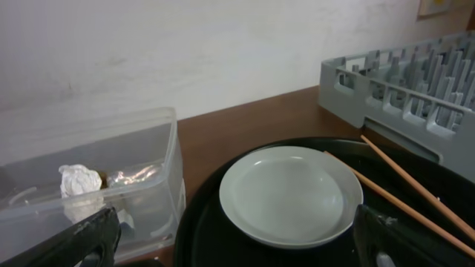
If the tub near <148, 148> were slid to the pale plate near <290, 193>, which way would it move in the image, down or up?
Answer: down
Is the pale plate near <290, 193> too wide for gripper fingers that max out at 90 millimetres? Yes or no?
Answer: Yes.
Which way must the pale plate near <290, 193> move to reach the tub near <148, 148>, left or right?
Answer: left
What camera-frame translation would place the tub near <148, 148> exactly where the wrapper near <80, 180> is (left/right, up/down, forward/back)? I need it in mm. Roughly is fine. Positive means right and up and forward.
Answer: (-78, -44, -66)
